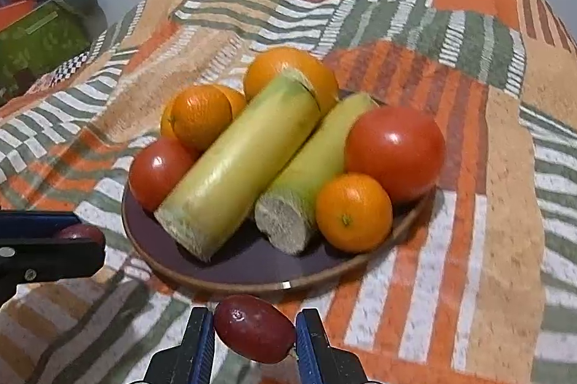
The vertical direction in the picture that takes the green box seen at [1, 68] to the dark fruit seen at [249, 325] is down.
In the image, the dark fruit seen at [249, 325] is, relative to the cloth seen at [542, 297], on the left.
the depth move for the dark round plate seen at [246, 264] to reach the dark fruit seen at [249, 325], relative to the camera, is closer
